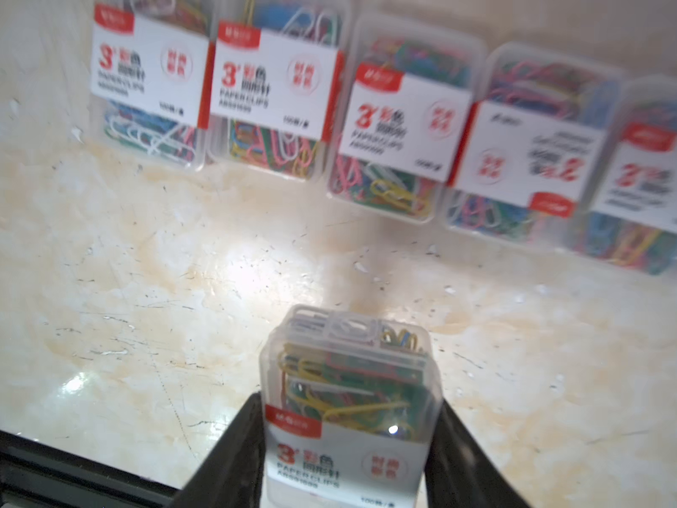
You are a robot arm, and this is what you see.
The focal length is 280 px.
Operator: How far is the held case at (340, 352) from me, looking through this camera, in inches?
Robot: ~3.2in
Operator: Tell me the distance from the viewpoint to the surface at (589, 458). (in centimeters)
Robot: ~17.5cm
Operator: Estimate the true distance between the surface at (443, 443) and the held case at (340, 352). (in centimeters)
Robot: ~3.4cm
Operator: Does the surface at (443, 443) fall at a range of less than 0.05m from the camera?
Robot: No
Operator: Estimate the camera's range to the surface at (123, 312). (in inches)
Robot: ~7.1in
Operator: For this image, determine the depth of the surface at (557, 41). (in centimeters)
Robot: ~12.2cm
